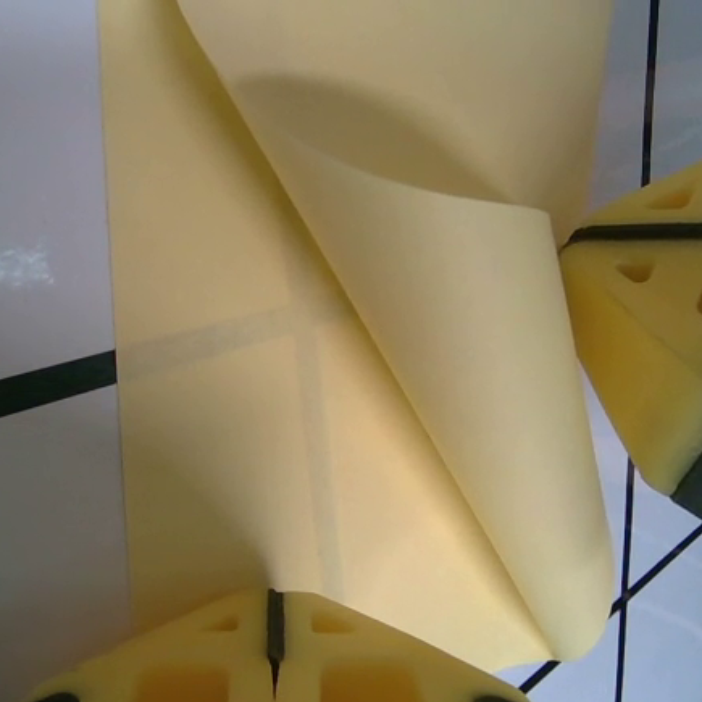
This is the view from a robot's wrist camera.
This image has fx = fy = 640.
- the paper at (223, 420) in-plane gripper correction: left 0.7 cm, then up 3.1 cm
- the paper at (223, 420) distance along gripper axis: 0.6 cm
